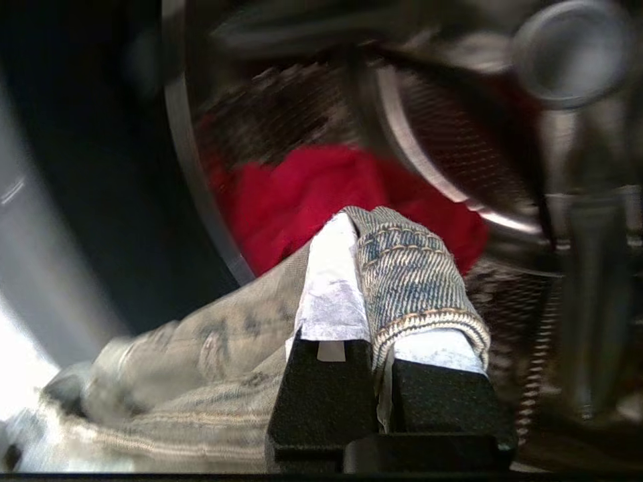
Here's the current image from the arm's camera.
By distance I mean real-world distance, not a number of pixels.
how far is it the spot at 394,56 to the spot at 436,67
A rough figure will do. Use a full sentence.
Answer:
The 3D distance between the spot at 394,56 and the spot at 436,67 comes to 6 centimetres.
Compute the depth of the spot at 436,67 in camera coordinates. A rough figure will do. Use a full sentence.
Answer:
The spot at 436,67 sits 56 centimetres from the camera.
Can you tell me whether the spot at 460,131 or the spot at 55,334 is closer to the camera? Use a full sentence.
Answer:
Between the spot at 55,334 and the spot at 460,131, the nearer to the camera turns out to be the spot at 55,334.
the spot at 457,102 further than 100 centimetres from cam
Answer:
no
